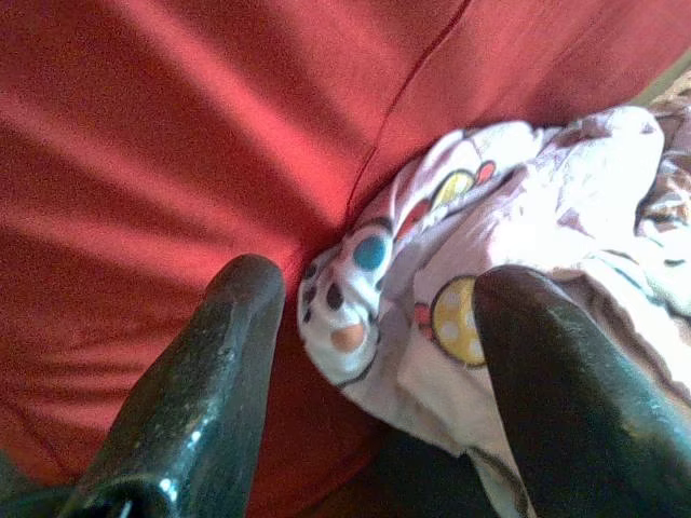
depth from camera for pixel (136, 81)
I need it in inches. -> Roughly 5.6 inches
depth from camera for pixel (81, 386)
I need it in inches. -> Roughly 10.9 inches
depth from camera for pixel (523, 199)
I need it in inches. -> Roughly 15.2 inches
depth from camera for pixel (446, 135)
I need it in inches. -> Roughly 16.0 inches
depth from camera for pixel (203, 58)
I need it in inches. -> Roughly 5.9 inches
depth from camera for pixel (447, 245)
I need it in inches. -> Roughly 14.4 inches
